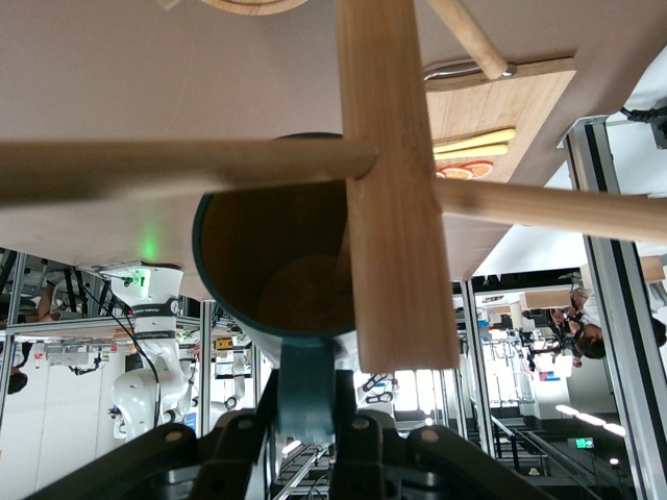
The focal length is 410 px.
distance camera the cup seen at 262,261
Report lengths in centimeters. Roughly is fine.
19 centimeters

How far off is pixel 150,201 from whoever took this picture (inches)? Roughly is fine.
28 inches

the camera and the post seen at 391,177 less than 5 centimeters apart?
no

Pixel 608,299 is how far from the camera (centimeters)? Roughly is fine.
49 centimeters

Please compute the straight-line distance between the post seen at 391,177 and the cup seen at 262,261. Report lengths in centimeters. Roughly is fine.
11 centimeters

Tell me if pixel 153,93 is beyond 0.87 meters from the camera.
no

